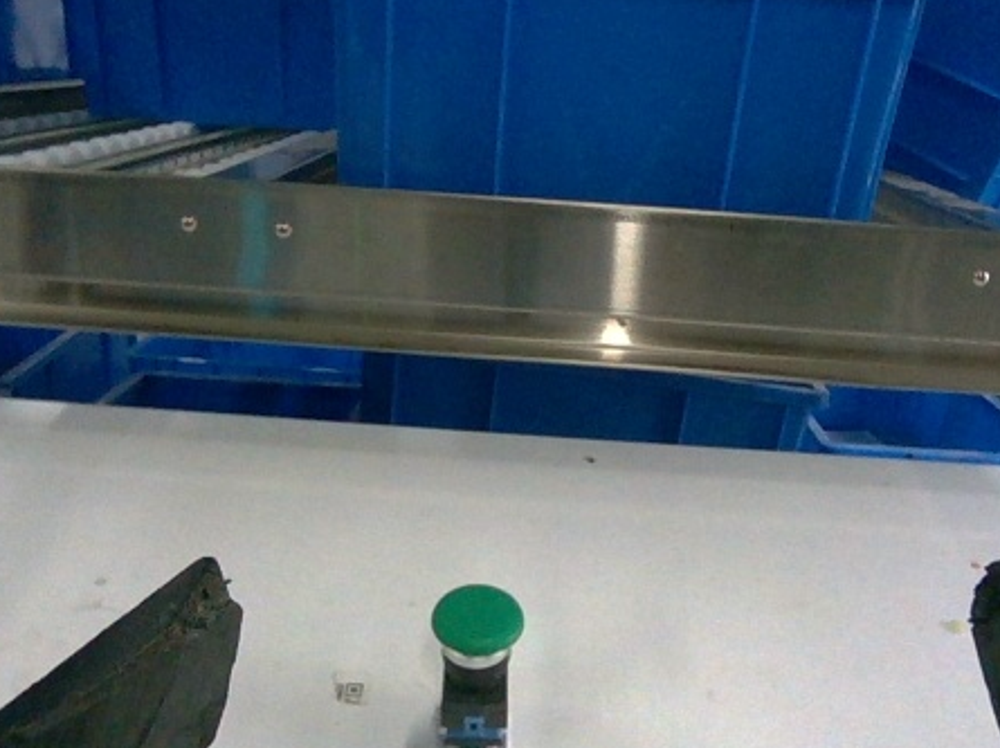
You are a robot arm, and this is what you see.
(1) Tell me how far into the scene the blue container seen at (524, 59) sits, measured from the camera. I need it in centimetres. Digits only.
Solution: 50.7
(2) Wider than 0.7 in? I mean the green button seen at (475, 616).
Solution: Yep
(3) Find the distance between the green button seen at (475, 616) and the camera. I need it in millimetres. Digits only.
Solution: 372
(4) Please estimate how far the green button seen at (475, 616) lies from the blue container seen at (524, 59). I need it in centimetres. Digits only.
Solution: 30.9
